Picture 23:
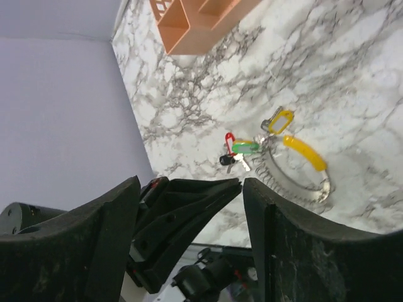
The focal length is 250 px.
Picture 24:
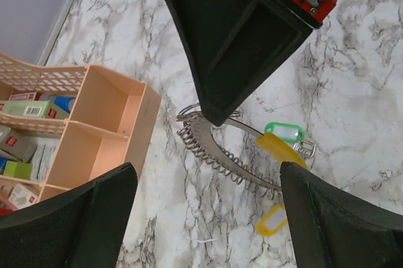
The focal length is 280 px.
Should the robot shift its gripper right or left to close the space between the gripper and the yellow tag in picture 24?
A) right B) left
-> A
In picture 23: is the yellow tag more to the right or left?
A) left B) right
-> B
